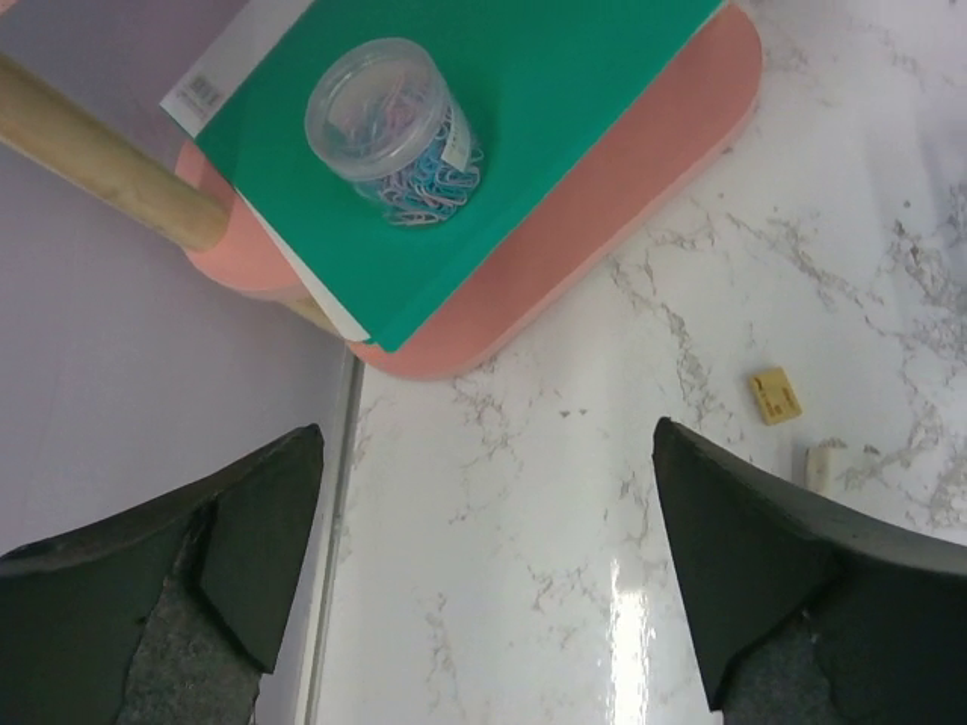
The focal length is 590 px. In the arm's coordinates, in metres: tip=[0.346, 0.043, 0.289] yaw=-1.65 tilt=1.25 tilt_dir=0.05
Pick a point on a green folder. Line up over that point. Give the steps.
Green folder: pixel (541, 74)
Going straight down, the gripper lands at: (633, 526)
Offset right in the picture ≈ 0.002 m
Offset up in the picture ≈ 0.182 m
Picture right, in the arm's axes = (cos(yaw), sin(yaw)) = (cos(-1.65), sin(-1.65)) = (-0.079, -0.997)
Picture up, in the arm's axes = (-sin(yaw), cos(yaw)) = (0.997, -0.079)
Move = offset right × picture right + offset up × picture up = 0.002 × (-0.079, -0.997) + 0.182 × (0.997, -0.079) = (0.181, -0.016) m
Target = tip + move = (0.346, 0.043) + (0.181, -0.016) = (0.527, 0.027) m
Length of the move = √(0.181² + (-0.016)²) = 0.182 m
Already lined up (within 0.02 m)? 0.182 ≥ 0.02, so no
